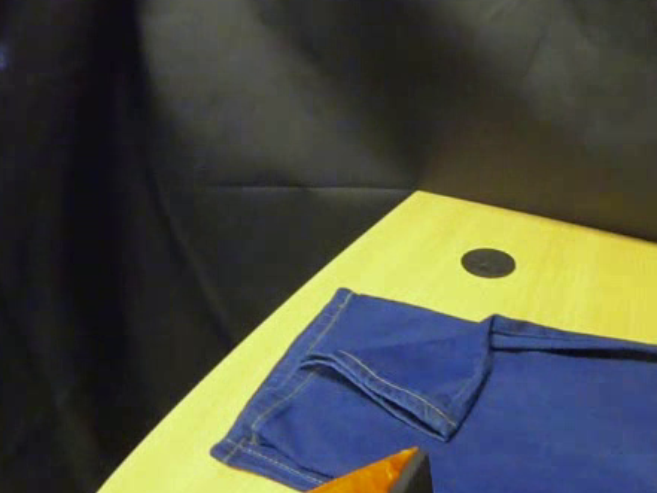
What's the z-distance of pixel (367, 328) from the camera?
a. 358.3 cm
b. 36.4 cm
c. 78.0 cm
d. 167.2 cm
b
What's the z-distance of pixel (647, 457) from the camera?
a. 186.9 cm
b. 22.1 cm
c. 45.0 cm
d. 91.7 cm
b
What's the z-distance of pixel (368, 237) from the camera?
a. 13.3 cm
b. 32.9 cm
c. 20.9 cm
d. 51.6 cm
d
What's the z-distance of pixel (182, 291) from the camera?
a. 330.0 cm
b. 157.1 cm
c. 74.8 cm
c
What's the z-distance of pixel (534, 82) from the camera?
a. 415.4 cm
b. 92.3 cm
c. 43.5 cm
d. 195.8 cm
c
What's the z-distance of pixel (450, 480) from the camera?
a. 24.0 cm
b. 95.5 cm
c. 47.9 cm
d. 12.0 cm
a
